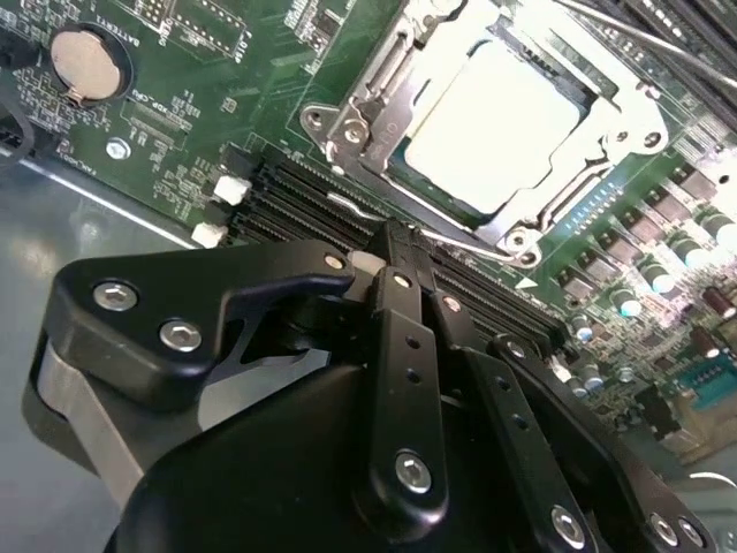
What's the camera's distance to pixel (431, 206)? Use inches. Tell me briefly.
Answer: From the lens, pixel (431, 206) is about 6.2 in away.
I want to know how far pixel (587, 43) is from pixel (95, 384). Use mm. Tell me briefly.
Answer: Pixel (95, 384) lies at a distance from pixel (587, 43) of about 147 mm.
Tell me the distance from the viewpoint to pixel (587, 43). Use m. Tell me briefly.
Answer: Pixel (587, 43) sits 0.130 m from the camera.
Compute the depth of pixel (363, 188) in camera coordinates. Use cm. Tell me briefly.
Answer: Looking through the camera, pixel (363, 188) is about 16.1 cm away.
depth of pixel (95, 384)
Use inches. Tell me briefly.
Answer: The camera sees pixel (95, 384) at a depth of 2.7 in.
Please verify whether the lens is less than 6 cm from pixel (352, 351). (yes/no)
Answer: no
